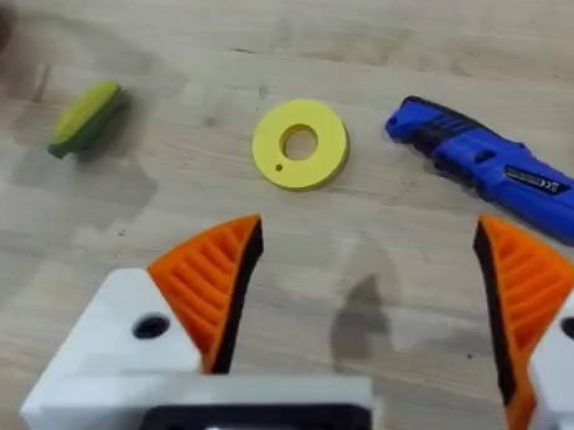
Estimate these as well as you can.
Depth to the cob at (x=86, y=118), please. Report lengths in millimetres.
~443 millimetres.
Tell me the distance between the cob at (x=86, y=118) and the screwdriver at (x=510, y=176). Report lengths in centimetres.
~40.1 centimetres.
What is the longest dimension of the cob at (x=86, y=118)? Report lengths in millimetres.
~93 millimetres.
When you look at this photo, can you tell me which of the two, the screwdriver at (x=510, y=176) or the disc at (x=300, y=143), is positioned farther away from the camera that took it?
The disc.
